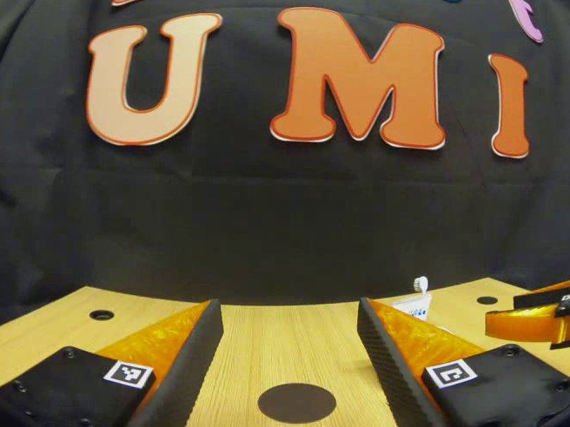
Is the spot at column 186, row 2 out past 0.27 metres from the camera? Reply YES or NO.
YES
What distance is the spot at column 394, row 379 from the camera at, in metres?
0.081 metres
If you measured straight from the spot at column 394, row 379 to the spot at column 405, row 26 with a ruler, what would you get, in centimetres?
67.3 centimetres
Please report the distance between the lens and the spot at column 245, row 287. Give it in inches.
22.8 inches
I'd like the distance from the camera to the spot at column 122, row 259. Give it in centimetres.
54.1 centimetres
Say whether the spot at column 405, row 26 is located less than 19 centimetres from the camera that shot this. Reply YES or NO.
NO
